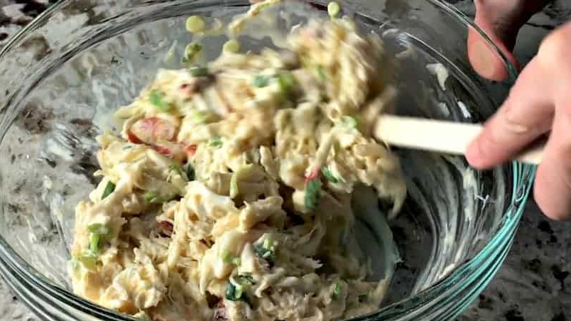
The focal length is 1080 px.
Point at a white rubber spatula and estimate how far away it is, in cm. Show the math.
Position in the image: (437, 135)
Edge pixels: (375, 126), (541, 153)
Apparent size = √((541 − 375)² + (153 − 126)²) = 168 px
Physical size ≈ 8.5 cm
Distance from the camera = focal length × physical size ÷ apparent size = 1080 × 8.5 ÷ 168 = 54.6 cm
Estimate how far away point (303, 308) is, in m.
0.546
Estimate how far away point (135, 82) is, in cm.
67.3
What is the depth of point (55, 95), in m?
0.648
